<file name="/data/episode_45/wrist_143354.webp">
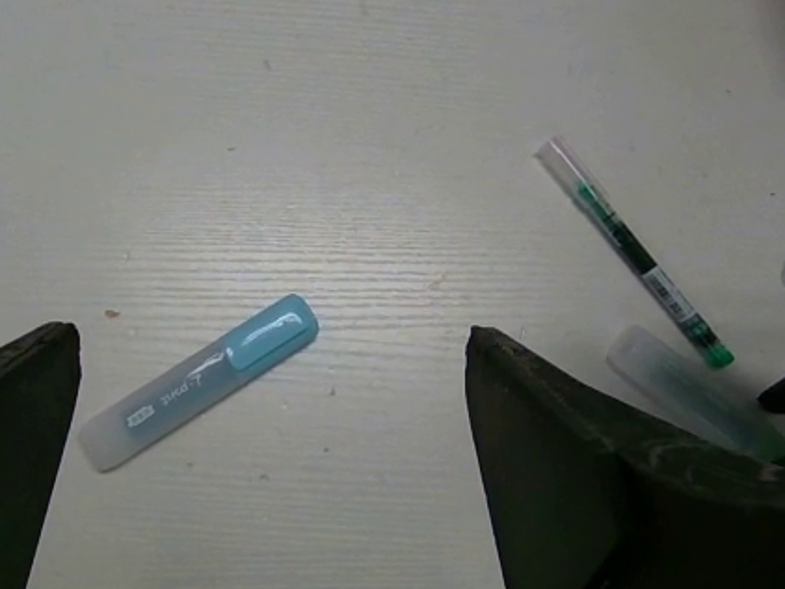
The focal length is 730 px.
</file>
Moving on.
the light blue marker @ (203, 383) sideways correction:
0.04m left
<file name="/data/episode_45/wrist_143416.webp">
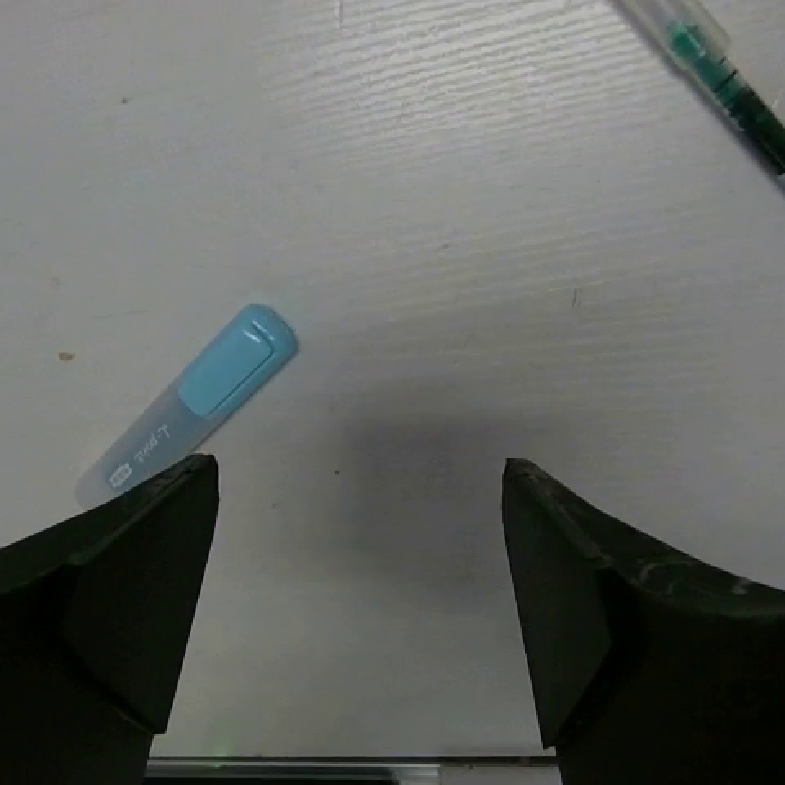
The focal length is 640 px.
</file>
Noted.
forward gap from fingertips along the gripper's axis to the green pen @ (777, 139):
0.10m
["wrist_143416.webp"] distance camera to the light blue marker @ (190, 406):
0.24m
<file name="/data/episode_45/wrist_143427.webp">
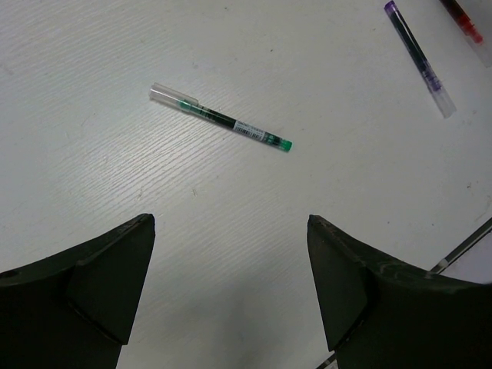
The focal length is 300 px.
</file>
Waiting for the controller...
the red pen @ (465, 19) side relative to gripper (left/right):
right
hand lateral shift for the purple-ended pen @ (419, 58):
0.20m right
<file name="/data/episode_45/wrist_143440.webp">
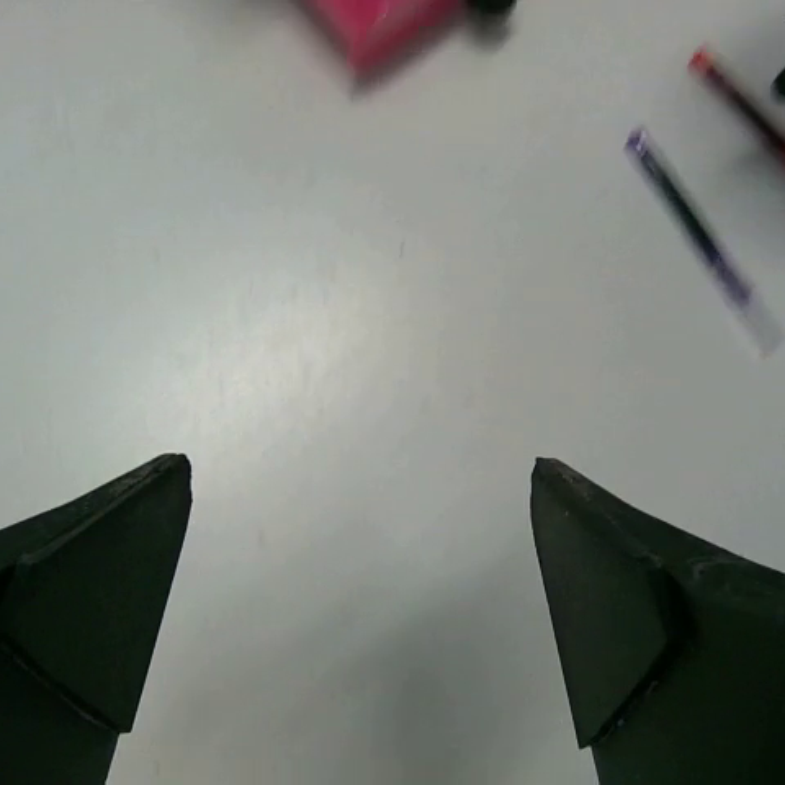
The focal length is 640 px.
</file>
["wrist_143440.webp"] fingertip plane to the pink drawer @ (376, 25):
0.26m
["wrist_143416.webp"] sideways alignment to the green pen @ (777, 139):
0.12m right
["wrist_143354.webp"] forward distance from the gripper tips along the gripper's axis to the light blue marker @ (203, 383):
0.08m
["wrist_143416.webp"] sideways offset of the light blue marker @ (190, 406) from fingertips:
0.07m left
